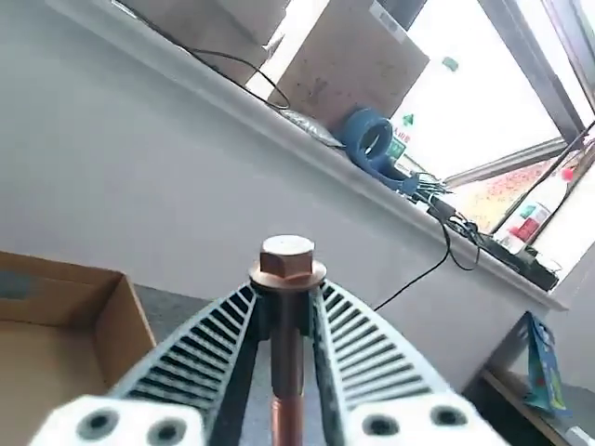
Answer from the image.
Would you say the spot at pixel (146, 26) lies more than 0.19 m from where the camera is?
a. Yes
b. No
a.

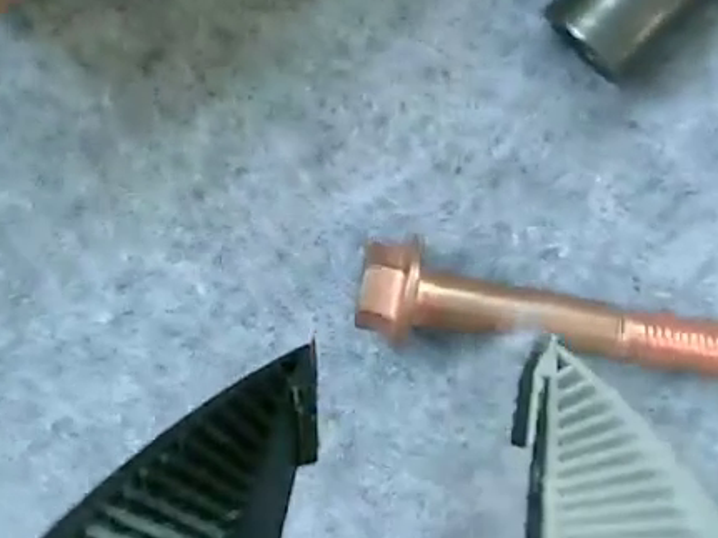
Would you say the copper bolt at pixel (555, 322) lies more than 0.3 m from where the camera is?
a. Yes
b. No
b.

